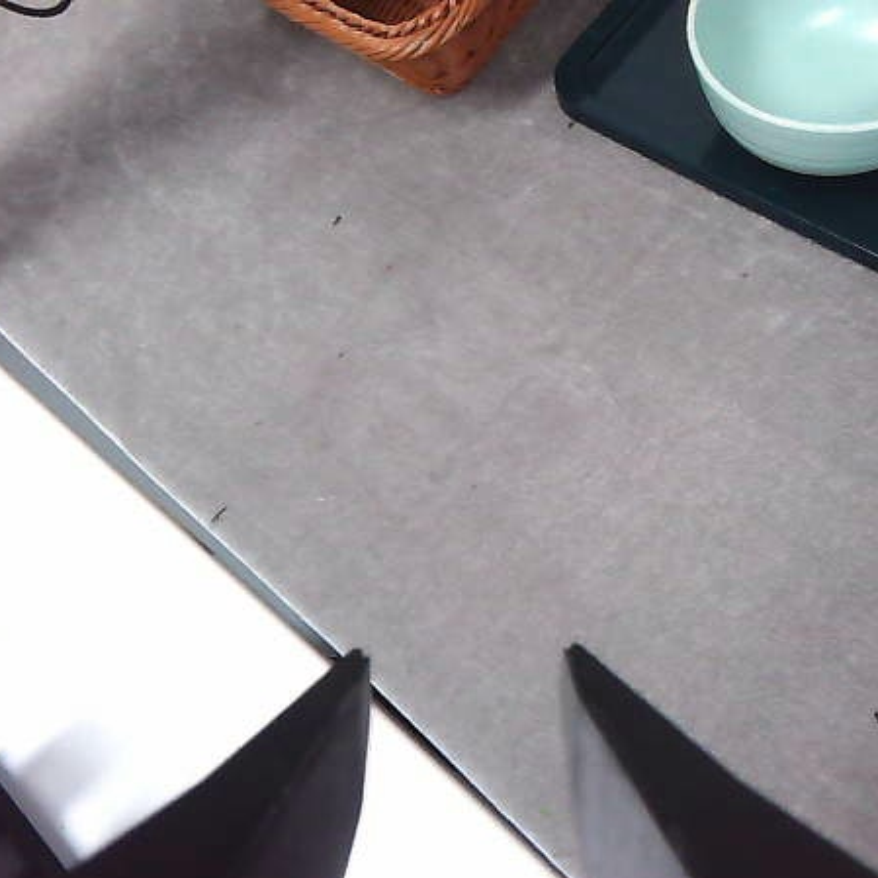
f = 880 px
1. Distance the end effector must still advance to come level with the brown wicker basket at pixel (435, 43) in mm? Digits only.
321
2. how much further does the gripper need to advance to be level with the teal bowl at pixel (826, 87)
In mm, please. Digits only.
316
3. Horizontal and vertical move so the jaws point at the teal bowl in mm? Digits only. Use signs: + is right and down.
[159, -87]
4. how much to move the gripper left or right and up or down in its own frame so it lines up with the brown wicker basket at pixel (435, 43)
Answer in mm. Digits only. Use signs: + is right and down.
[-12, -104]
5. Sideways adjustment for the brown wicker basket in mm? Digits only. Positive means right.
-12
